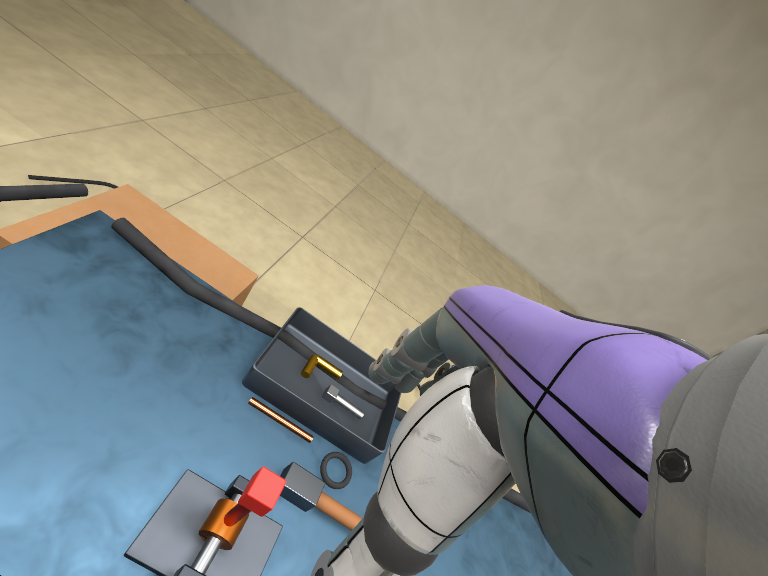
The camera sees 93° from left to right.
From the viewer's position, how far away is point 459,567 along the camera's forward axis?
0.614 metres

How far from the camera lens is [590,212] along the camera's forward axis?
3.956m

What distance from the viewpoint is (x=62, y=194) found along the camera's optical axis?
592mm

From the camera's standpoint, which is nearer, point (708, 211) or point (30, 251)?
point (30, 251)

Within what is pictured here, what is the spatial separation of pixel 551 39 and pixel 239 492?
412.1 centimetres

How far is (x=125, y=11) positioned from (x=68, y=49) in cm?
106.6

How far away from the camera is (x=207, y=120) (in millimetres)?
2662

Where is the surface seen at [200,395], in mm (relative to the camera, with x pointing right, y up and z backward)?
(-280, -164, -556)

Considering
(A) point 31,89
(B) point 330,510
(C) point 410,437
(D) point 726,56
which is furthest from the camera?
(D) point 726,56

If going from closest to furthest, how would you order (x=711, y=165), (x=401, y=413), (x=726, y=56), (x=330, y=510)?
(x=330, y=510)
(x=401, y=413)
(x=726, y=56)
(x=711, y=165)

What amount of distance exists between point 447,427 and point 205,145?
2.845 meters

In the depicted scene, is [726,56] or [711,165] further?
[711,165]

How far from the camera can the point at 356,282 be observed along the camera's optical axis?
7.985ft

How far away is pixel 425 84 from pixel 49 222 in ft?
11.424

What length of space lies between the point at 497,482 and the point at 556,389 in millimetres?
31

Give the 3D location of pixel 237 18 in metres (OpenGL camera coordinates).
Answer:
(-1.535, 2.824, -3.824)

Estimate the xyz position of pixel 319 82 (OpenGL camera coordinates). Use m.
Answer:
(-0.699, 2.226, -3.952)

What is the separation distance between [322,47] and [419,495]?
4514 mm

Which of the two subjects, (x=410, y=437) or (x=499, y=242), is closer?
(x=410, y=437)

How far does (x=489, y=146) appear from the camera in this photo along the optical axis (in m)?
3.863

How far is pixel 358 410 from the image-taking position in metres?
0.676

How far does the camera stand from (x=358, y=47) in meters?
3.687

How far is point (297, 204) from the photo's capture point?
2.627 metres
